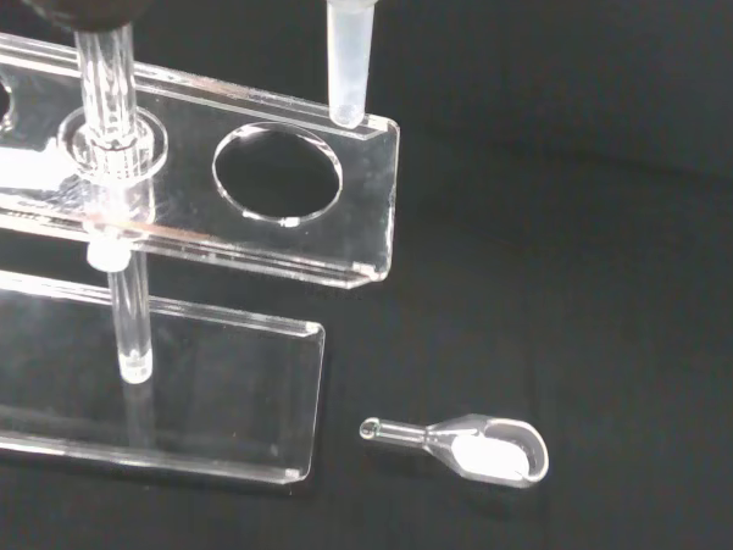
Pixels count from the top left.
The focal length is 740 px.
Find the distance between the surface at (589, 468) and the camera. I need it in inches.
The surface at (589, 468) sits about 17.2 in away.

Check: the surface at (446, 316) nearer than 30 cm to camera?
No.

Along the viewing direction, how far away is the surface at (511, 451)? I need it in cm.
42.2 cm or so.

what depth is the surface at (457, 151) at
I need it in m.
About 0.556 m from the camera.

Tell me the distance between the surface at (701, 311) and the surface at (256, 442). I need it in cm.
About 32.2 cm.

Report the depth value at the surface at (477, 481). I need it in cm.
41.8 cm from the camera.

